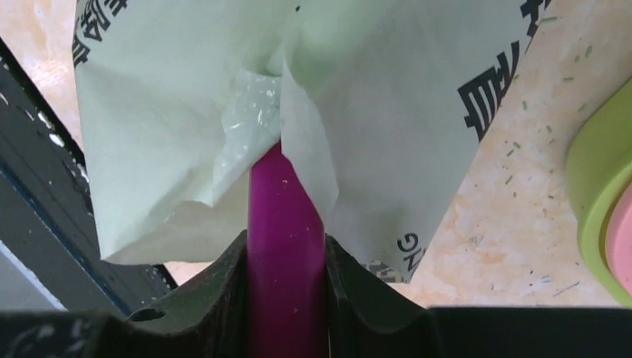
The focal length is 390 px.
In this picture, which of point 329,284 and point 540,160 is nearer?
point 329,284

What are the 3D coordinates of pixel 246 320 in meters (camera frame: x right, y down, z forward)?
(-0.018, 0.036, 0.099)

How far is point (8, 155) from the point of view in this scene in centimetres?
29.6

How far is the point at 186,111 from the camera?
0.110 m

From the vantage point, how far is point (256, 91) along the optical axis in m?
0.105

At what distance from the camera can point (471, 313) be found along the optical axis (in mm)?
35

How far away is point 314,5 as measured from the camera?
100 millimetres

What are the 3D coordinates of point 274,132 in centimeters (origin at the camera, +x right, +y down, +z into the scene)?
(-1.1, -1.2, 10.6)

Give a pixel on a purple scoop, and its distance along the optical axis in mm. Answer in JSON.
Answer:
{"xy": [283, 198], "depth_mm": 114}

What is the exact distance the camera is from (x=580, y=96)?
25.9cm

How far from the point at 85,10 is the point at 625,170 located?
23.8 centimetres

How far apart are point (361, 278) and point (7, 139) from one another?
0.319 m

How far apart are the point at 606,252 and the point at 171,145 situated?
8.88 inches

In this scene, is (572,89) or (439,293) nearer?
(572,89)

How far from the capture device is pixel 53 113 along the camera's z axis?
28.1 cm

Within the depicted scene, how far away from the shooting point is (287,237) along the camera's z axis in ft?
0.358

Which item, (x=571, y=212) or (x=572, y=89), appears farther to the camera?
(x=571, y=212)

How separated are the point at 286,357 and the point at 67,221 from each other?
12.16 inches
